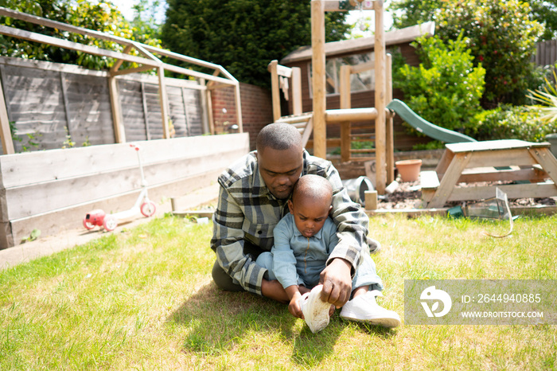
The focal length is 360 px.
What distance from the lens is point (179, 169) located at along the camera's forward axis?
7.07 meters

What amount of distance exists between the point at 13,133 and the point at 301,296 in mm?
6669

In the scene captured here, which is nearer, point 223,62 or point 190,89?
point 190,89

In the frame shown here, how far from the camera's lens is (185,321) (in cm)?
212

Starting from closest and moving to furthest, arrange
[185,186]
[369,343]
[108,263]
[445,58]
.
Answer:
[369,343]
[108,263]
[185,186]
[445,58]

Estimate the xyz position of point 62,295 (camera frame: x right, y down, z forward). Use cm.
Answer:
(-152, 78, 254)

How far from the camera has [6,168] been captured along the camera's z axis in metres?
3.93

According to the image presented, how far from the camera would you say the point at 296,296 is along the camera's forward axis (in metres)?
1.90

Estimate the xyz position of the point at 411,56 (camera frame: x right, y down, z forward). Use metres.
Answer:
(4.27, -4.14, 11.54)

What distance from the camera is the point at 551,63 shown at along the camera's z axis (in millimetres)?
11148

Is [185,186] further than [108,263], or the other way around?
[185,186]

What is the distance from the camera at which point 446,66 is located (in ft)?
31.1

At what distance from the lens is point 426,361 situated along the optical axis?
159 centimetres

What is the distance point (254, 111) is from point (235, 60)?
2827 mm

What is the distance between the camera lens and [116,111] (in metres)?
8.34

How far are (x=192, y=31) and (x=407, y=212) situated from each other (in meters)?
15.4

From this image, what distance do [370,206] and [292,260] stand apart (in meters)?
2.46

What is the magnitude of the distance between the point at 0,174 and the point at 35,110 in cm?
371

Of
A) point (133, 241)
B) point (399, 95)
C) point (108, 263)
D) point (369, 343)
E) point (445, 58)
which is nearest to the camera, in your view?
point (369, 343)

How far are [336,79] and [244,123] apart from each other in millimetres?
3925

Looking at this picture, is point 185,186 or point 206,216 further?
point 185,186

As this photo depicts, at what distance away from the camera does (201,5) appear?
1636 cm

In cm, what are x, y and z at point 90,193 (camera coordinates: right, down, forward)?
(-262, 12, 501)
